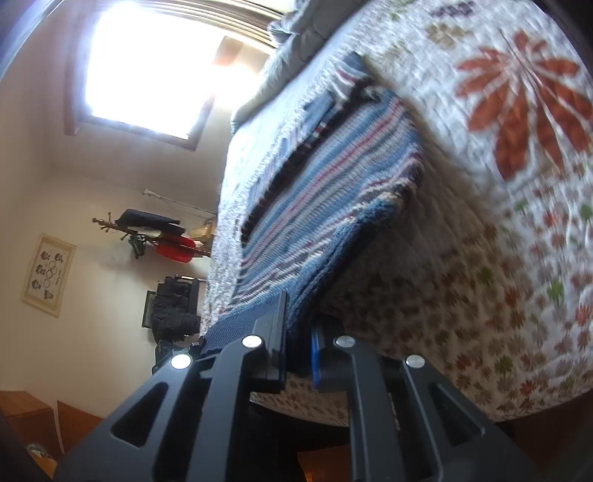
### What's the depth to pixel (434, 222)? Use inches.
Its depth is about 6.5 inches.

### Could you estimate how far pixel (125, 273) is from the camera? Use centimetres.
Maybe 206.6 centimetres.

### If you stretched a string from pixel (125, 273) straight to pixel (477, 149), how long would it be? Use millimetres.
It's about 2922 millimetres.

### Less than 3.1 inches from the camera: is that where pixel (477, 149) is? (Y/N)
N

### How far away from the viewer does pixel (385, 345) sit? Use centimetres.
18.5 centimetres, roughly.

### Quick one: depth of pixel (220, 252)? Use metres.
The camera is 0.942 metres from pixel (220, 252).

